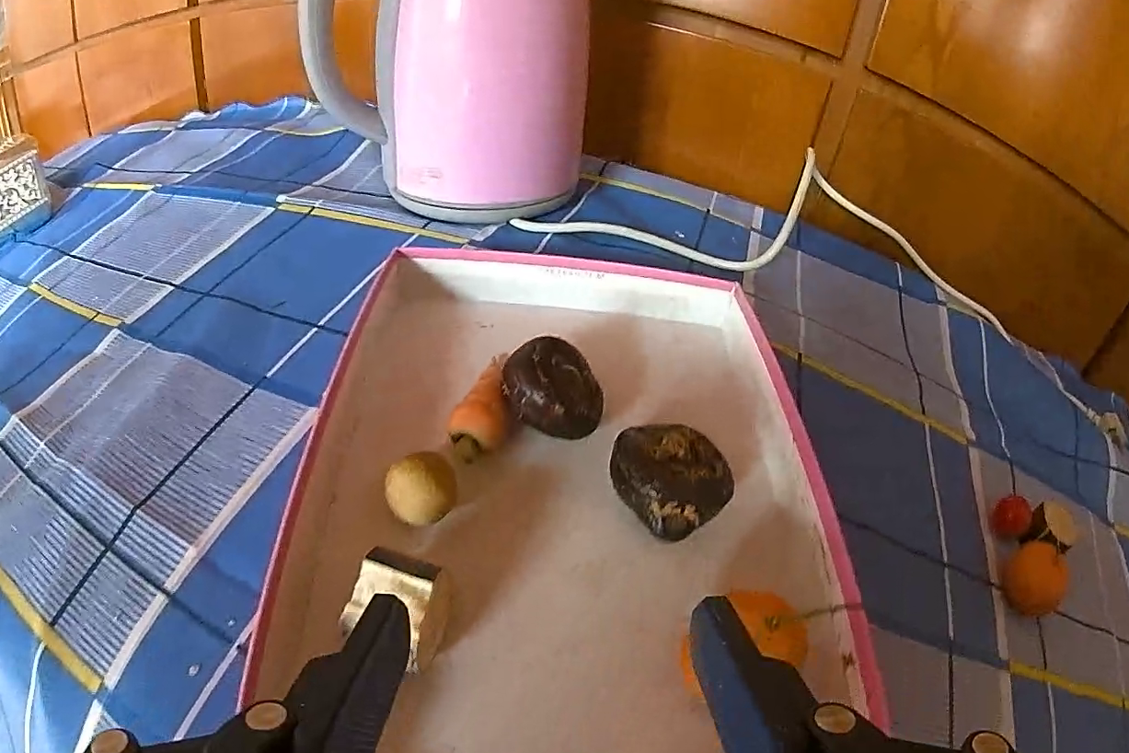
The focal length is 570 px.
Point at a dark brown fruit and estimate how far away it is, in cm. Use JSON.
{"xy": [667, 471], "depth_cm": 19.4}
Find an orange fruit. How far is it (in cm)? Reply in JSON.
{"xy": [779, 633], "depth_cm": 14.6}
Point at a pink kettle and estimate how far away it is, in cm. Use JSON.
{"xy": [483, 5], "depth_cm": 24.4}
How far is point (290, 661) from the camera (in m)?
0.153
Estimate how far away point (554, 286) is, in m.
0.283
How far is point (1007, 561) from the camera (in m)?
0.227
